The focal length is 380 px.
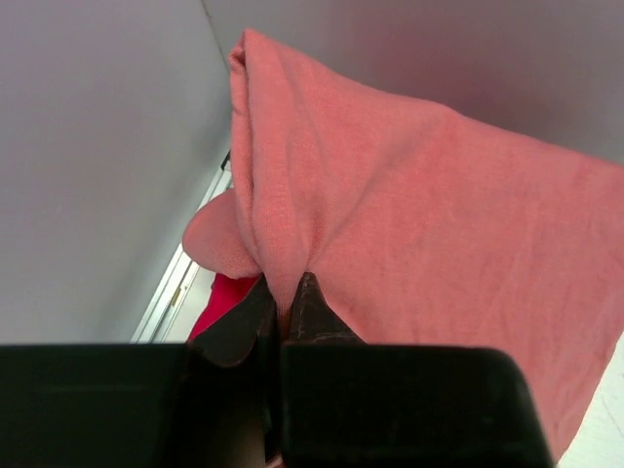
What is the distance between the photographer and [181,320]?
323 mm

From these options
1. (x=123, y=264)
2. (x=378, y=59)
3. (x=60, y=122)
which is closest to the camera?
(x=60, y=122)

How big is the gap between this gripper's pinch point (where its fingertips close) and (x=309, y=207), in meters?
0.03

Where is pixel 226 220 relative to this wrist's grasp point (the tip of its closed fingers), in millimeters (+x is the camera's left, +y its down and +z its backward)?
(25, -23, -1)

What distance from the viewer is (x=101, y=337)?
310 mm

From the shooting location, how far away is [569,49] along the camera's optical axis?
0.20 m

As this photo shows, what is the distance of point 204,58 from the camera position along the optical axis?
30.6cm

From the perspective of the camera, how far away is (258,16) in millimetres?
269

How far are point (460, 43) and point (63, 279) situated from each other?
0.29 m

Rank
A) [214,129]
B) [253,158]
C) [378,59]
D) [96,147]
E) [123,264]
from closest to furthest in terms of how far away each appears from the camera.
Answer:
[253,158] → [96,147] → [378,59] → [123,264] → [214,129]

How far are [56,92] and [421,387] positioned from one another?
23.0cm

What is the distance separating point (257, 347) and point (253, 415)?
0.02m

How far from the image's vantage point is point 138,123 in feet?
0.86

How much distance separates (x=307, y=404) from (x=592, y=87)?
0.26 m

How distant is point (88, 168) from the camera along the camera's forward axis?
233mm

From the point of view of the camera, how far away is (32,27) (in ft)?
0.56

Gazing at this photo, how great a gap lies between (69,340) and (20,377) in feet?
0.95

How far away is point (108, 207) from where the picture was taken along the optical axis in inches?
10.37

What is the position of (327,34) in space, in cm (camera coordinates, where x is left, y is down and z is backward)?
(-1.5, -13.8, -25.8)

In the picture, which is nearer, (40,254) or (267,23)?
(40,254)

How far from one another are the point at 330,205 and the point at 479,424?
0.13m

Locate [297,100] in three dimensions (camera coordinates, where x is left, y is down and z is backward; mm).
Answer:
(3, -53, -149)

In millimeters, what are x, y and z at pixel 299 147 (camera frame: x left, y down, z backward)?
(2, -35, -147)

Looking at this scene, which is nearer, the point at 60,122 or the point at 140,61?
the point at 60,122

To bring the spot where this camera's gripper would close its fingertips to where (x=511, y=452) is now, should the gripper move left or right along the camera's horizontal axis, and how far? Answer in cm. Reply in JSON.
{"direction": "right", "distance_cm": 2.1}

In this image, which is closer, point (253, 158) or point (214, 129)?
point (253, 158)

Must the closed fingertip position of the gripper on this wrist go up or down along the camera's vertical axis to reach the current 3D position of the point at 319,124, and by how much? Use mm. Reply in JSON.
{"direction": "up", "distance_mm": 62}
